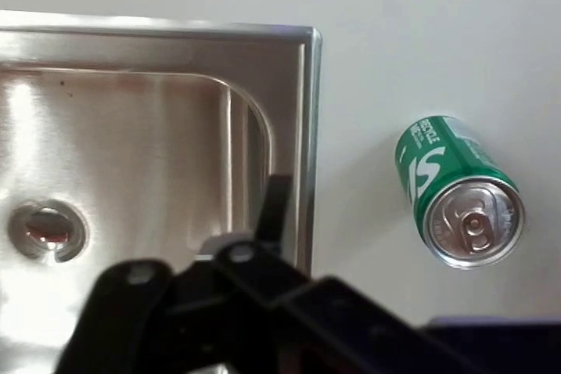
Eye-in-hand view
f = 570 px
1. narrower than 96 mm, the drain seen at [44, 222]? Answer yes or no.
yes
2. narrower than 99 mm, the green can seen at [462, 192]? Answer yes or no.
yes
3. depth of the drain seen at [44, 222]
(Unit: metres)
0.440 m
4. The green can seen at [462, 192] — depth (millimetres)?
310 mm
